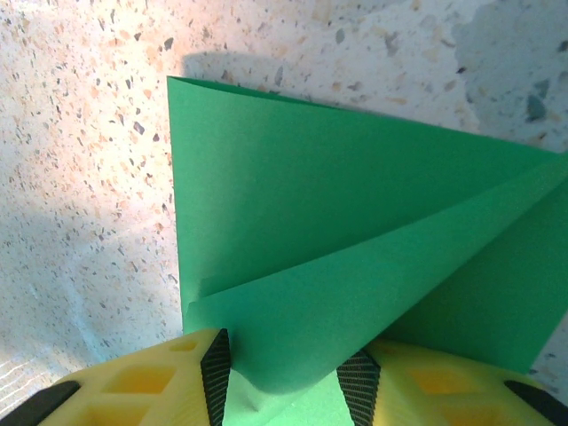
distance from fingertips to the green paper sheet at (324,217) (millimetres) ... 39
